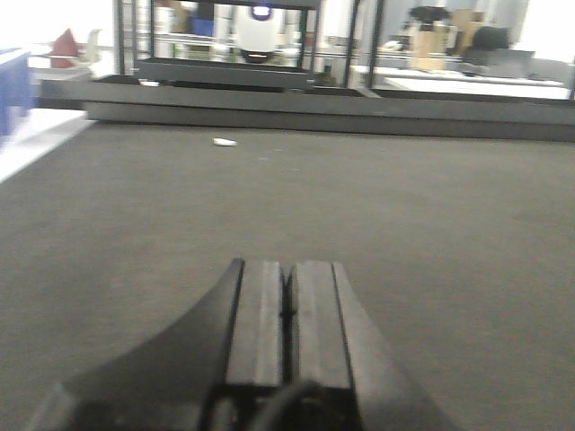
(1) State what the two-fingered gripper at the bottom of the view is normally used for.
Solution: It is normally used for grasping and holding objects.
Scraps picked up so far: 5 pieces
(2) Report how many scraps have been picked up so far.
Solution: 5 pieces
(3) dist the raised dark ledge at (323, 116) to the spot at (404, 216)?
Solution: Between the raised dark ledge at (323, 116) and the spot at (404, 216), the distance is 45.5 centimeters.
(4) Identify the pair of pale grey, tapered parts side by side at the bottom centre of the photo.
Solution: They are the two fingers of a gripper, held close together.
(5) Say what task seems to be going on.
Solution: Possibly picking up a small white scrap
